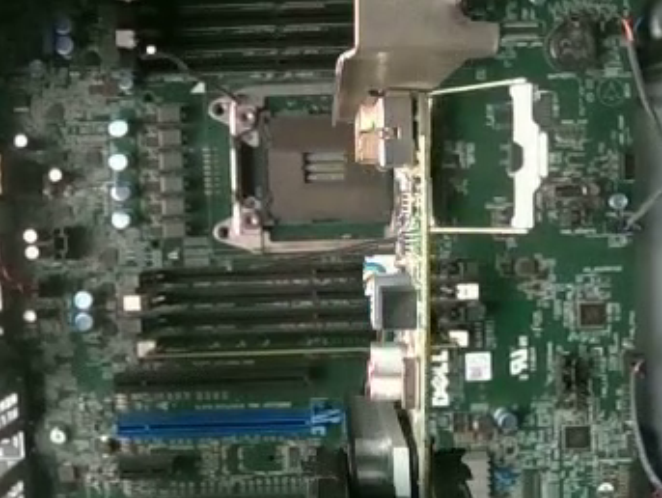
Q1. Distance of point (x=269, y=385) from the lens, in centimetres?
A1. 35.1 cm from the camera.

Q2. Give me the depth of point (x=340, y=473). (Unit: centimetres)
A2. It's roughly 13.6 cm from the lens.

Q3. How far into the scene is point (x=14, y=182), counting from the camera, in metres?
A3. Roughly 0.348 m.

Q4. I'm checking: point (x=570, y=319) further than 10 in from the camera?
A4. yes

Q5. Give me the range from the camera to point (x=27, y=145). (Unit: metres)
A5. Close to 0.349 m.

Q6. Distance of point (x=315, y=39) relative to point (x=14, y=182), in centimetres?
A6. ~15.2 cm

